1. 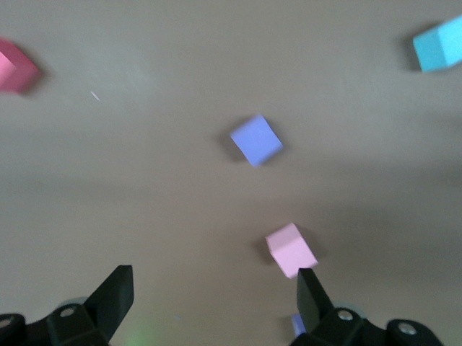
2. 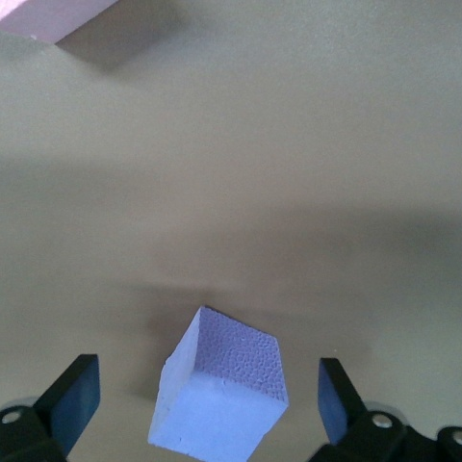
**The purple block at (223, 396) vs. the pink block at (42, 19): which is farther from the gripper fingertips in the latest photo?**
The pink block.

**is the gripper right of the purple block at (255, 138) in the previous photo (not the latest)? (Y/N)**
N.

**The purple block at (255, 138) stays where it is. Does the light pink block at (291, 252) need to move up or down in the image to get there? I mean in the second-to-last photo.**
Up.

